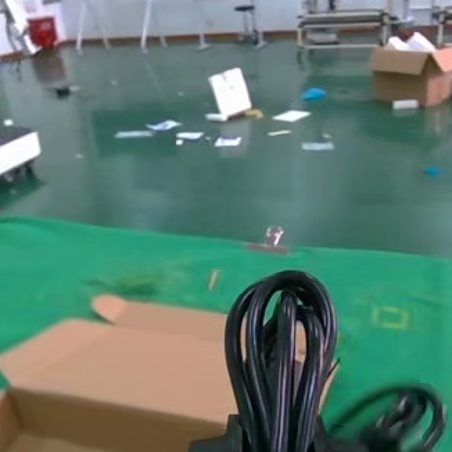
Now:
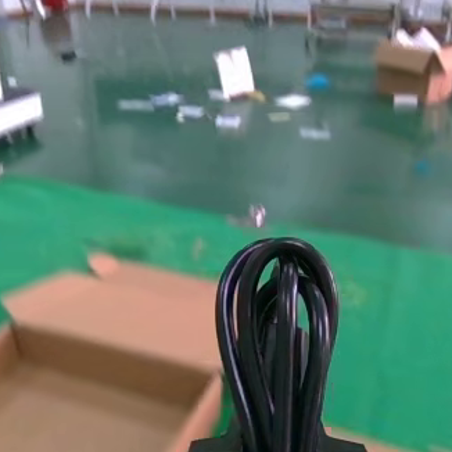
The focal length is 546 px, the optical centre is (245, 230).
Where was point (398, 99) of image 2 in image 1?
[398, 103]
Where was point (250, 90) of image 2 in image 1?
[247, 108]
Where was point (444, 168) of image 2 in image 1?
out of view
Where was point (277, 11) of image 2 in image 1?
[267, 29]
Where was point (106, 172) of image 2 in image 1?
[108, 204]
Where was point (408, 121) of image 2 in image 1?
[409, 124]
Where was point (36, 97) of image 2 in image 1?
[33, 135]
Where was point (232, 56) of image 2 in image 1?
[226, 77]
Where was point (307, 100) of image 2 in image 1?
[305, 113]
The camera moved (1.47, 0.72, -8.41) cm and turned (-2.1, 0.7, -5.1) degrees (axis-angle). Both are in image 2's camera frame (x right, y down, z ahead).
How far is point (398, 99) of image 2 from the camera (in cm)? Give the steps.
Match in image 1: (398, 103)
Lens distortion: small
Corrected for the turn = (398, 103) rotated by (2.1, -0.7, 5.1) degrees = (404, 96)
Disparity in x = 404 - 398 = 6 px, too small to triangulate
Estimated depth ≈ 443.6 cm
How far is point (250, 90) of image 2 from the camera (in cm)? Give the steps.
Match in image 1: (247, 108)
Lens distortion: small
Corrected for the turn = (247, 108) rotated by (2.1, -0.7, 5.1) degrees = (252, 87)
Disparity in y = 87 - 90 = -3 px, too small to triangulate
Estimated depth ≈ 459.8 cm
